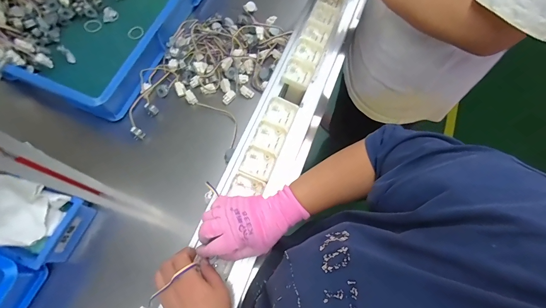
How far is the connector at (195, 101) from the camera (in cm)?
62.5
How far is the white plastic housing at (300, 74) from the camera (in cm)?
51.1
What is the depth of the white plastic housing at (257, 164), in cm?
45.5
